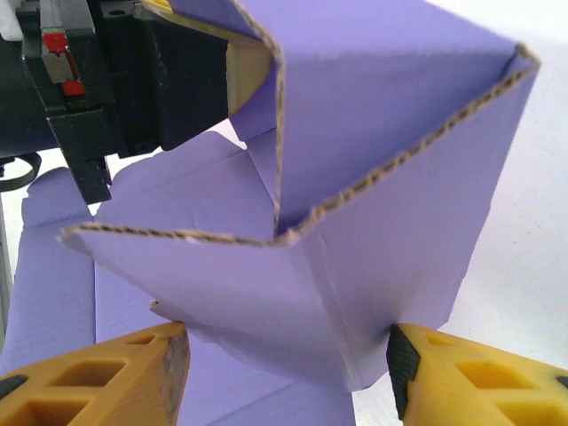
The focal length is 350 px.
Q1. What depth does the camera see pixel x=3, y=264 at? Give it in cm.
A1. 42.0 centimeters

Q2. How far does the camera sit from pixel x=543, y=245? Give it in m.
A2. 0.202 meters

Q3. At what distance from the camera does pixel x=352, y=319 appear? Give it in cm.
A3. 7.9 centimeters

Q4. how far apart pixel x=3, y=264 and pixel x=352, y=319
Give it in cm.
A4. 49.9 centimeters

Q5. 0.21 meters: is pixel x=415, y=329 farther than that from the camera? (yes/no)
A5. no

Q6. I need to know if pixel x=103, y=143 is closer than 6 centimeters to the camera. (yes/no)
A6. no

